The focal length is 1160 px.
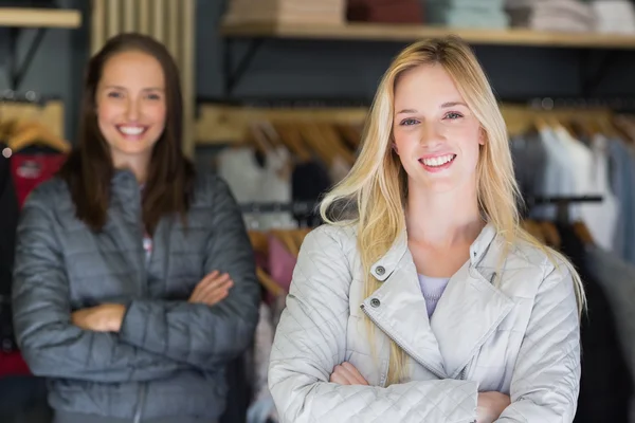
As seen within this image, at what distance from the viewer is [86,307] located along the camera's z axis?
3.02 m

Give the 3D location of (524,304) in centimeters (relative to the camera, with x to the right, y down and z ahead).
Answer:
(42, 19, 233)

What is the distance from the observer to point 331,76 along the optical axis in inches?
211

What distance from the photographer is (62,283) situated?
2.97 metres

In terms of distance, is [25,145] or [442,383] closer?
[442,383]

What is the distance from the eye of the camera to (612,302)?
139 inches

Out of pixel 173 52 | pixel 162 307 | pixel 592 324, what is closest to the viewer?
pixel 162 307

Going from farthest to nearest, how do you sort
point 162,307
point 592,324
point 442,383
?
point 592,324, point 162,307, point 442,383

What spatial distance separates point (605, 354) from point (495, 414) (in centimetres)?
137

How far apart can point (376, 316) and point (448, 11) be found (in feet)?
9.36

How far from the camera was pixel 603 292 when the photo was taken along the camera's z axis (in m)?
3.54

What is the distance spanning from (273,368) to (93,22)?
259 centimetres

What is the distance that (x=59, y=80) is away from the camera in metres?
4.78

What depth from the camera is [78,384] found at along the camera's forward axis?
9.62 ft

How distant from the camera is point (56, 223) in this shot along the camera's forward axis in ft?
10.0

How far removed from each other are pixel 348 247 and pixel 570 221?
1.69m

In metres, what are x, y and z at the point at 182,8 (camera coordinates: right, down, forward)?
(-0.55, -0.83, 4.71)

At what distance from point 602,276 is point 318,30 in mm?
1656

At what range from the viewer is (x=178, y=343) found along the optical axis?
9.65 feet

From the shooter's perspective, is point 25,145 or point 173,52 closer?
point 25,145

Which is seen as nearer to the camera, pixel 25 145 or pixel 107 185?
pixel 107 185

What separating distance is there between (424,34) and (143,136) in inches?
76.7

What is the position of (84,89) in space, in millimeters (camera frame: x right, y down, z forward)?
(-662, -347, 3277)
